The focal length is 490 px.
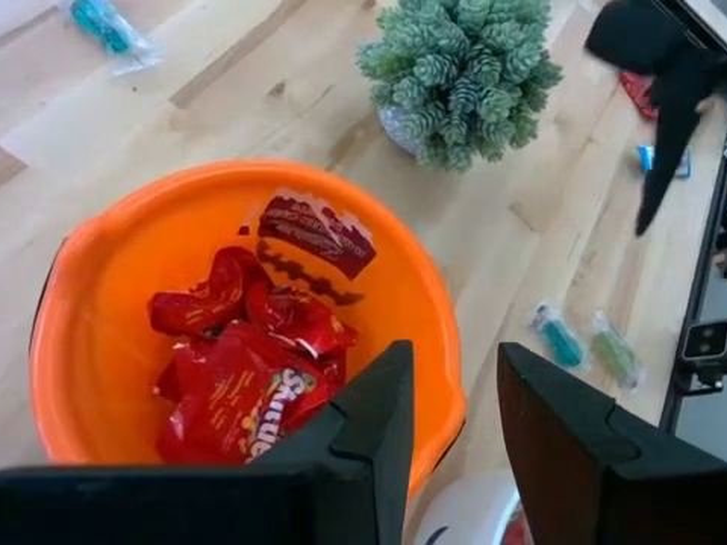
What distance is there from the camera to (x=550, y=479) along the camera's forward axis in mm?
73

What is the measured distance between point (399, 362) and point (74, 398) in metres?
0.143

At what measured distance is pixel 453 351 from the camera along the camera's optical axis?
0.745 ft

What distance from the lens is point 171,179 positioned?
209 mm

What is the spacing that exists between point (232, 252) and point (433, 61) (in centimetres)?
17.3

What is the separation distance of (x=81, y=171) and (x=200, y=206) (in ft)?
0.501

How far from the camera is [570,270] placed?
445 millimetres

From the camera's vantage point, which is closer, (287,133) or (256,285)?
(256,285)

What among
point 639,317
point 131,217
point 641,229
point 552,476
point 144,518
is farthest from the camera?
point 639,317

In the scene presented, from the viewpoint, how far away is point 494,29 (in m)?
0.311

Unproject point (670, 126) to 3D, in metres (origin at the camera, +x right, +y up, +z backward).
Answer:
(0.150, 0.072, -0.225)

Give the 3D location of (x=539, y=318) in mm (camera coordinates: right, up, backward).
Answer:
(154, -40, -414)

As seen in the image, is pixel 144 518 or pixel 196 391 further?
pixel 196 391

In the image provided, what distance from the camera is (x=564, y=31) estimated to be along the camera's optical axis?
55.7 centimetres

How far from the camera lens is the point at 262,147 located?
0.378 metres

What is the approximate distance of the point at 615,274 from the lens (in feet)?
1.521

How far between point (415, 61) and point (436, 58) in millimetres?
15
